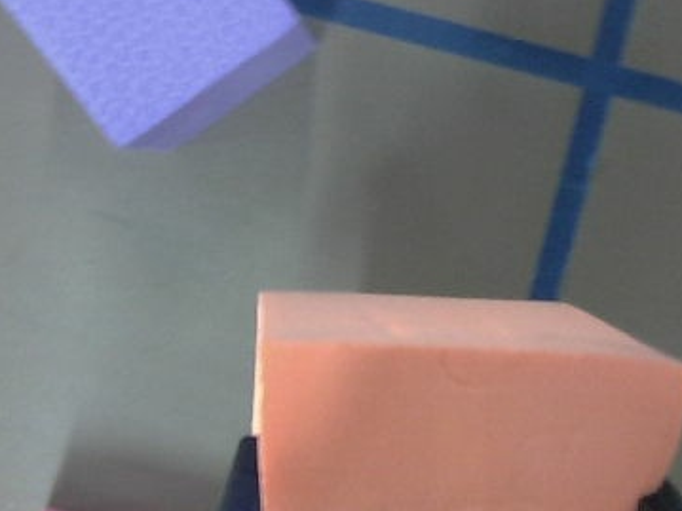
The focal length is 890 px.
Question: What's the depth to the orange block seen at <456, 498>?
1) 68.3 cm
2) 12.6 cm
3) 22.2 cm
4) 38.9 cm
Answer: 2)

Question: Point <147, 310> or point <356, 331>: which one is farther away from the camera?
1) point <147, 310>
2) point <356, 331>
Answer: 1)

Question: Point <525, 147> vs point <506, 468>, which is nearer the lens?
1) point <506, 468>
2) point <525, 147>
Answer: 1)

Question: depth of point <168, 139>
1) 13.7 cm
2) 26.4 cm
Answer: 2)

Question: How far does point <468, 177> lie from the point of view of this shot?
1) 42.7 cm
2) 20.4 cm
3) 61.8 cm
4) 29.5 cm
Answer: 4)

Question: i need the depth for point <346, 69>
1) 29.1 cm
2) 48.9 cm
Answer: 1)

